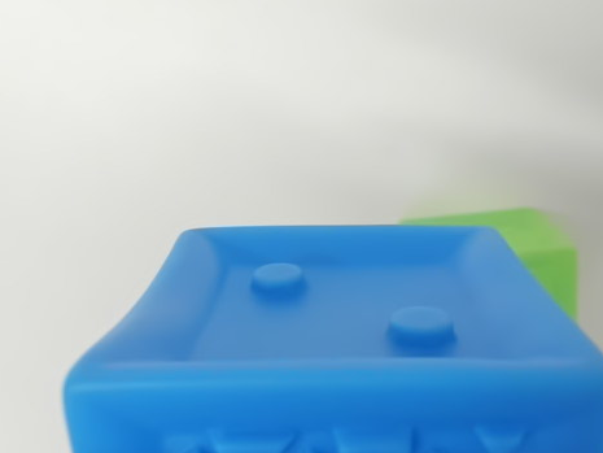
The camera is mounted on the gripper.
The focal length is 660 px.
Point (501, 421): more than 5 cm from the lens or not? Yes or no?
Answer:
yes
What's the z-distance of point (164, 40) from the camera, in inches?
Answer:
That's 9.7 in.
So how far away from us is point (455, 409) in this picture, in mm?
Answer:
It's roughly 67 mm from the lens.
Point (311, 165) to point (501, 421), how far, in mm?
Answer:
Around 192 mm, point to point.
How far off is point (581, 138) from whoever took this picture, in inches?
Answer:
I'd say 9.6 in.
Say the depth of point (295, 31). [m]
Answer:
I'd say 0.242 m.
